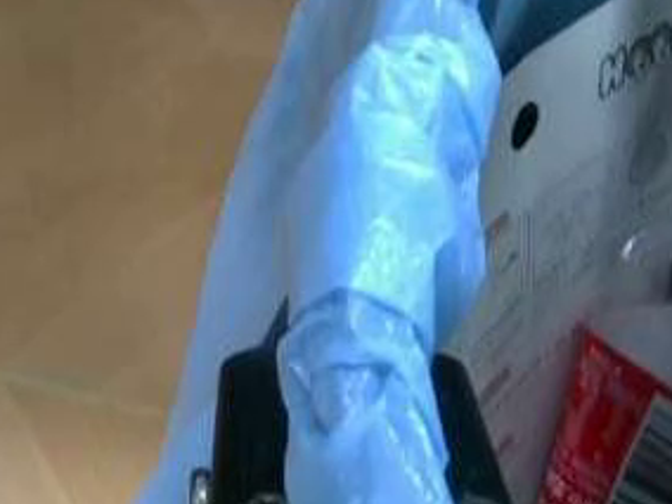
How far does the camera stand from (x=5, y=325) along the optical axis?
0.861 meters

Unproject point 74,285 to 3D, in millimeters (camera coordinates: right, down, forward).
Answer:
(-313, 30, 906)

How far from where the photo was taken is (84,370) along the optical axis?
882 mm

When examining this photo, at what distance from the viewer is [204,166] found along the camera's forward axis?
1.011 meters

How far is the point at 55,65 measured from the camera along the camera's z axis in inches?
38.40

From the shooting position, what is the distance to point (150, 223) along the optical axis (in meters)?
0.967

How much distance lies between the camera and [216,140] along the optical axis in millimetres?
1036

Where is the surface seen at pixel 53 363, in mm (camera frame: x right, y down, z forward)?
(-328, 97, 870)

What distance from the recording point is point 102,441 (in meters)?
0.868

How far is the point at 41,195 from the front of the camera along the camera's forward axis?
921 millimetres

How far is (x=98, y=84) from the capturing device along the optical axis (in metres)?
0.992

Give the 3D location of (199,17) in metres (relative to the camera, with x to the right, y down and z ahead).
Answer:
(-0.189, -0.241, 1.080)
